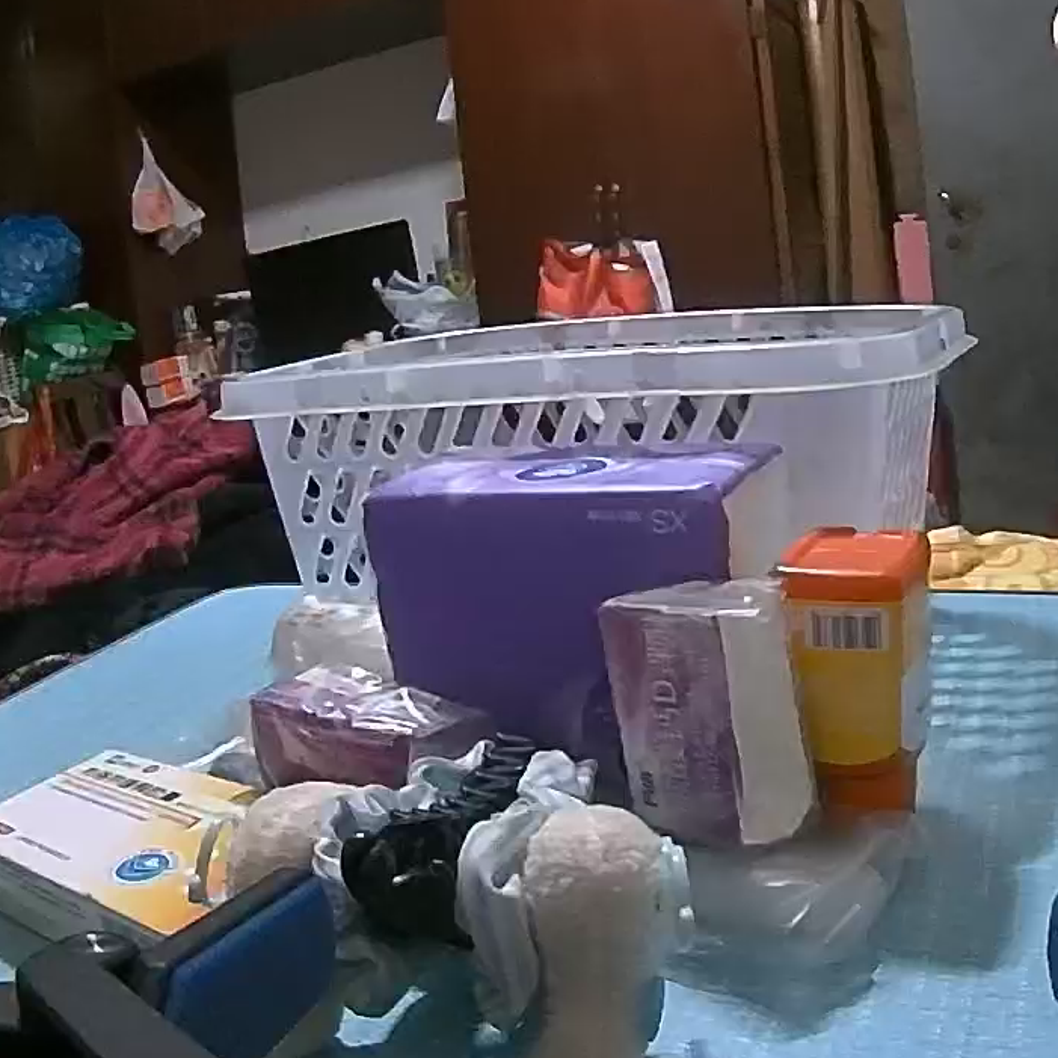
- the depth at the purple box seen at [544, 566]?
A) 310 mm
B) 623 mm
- A
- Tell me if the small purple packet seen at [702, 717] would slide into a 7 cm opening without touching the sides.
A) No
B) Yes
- B
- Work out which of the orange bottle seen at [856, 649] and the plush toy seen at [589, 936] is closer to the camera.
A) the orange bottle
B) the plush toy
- B
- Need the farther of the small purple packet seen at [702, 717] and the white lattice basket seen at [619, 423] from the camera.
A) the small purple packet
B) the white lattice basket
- B
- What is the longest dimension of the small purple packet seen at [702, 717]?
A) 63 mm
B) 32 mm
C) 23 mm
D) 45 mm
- A
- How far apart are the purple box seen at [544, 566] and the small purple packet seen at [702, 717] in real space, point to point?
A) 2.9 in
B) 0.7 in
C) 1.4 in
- A
